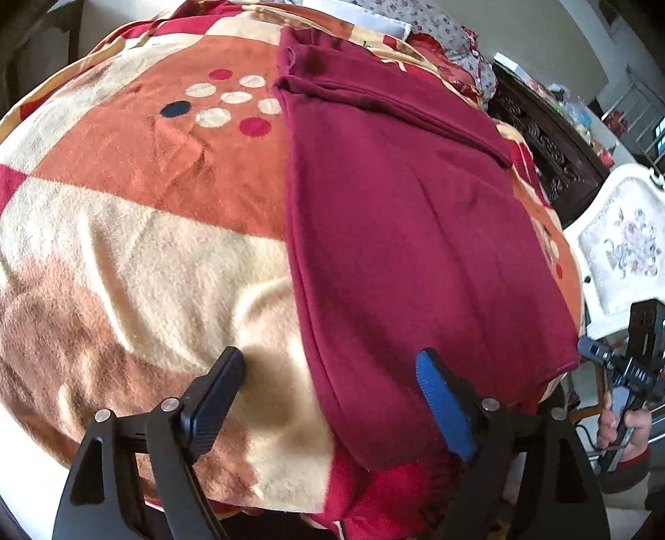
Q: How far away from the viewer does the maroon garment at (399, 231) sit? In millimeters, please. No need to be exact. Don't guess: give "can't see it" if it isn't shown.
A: 172
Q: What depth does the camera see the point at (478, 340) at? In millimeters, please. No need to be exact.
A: 147
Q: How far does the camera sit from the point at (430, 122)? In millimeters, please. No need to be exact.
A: 282
